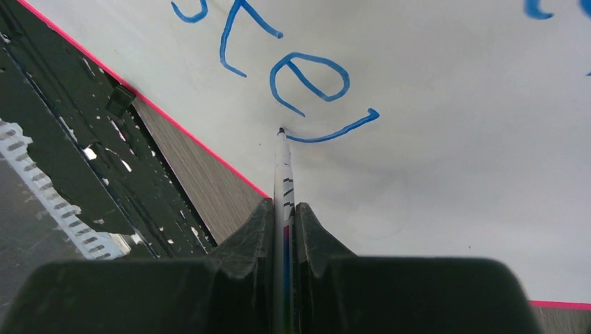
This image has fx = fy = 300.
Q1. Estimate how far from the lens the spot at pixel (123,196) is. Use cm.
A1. roughly 29.5 centimetres

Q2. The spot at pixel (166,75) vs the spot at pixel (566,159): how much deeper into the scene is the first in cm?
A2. roughly 8.2 centimetres

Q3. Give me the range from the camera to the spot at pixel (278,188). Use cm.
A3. roughly 14.8 centimetres

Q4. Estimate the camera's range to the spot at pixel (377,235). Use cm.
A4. roughly 22.9 centimetres

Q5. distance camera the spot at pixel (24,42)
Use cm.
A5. roughly 24.7 centimetres

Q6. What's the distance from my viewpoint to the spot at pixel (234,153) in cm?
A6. roughly 23.5 centimetres

